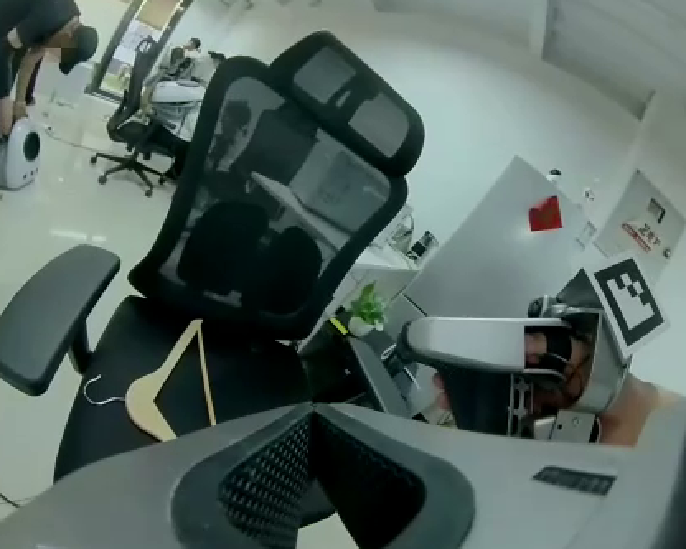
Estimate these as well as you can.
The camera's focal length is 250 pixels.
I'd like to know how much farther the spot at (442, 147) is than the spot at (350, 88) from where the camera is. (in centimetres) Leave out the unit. 124.9
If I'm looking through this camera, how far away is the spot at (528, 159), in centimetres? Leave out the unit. 141.2
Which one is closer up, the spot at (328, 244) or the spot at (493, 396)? spot at (493, 396)
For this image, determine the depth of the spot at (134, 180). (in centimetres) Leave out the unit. 169.7
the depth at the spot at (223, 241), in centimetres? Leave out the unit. 48.7
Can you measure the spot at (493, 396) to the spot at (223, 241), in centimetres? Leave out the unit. 51.4
